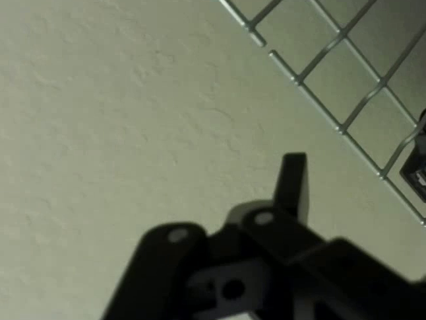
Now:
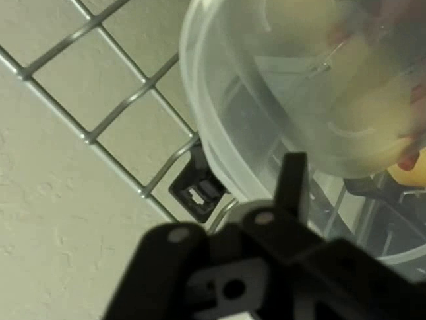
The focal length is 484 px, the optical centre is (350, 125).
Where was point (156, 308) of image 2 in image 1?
on the gripper
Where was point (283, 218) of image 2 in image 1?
on the gripper
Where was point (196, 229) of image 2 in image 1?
on the gripper
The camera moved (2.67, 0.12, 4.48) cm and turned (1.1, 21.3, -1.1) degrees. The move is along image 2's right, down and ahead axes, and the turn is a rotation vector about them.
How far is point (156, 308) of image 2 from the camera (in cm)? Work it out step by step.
Match in image 1: it moves with the camera, so can't triangulate
Depth ~ 8.6 cm
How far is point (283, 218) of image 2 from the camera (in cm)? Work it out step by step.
Match in image 1: it moves with the camera, so can't triangulate
Depth ~ 11.6 cm
